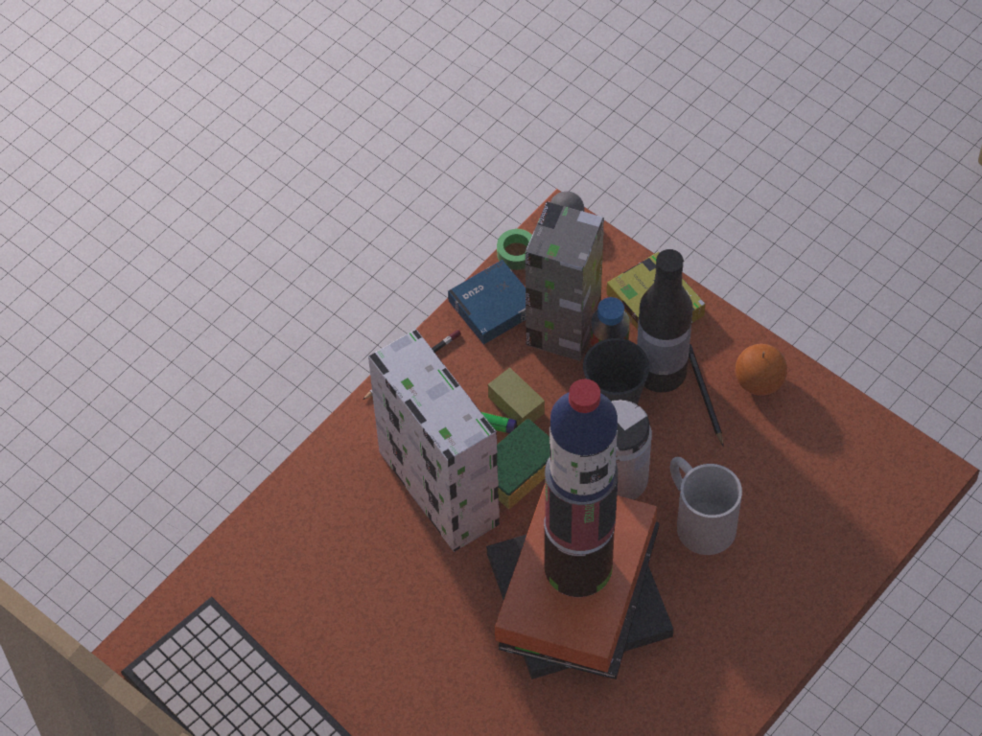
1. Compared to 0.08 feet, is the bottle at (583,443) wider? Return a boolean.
true
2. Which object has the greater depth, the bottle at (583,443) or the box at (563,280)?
the box
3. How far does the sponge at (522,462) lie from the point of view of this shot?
approx. 9.1 feet
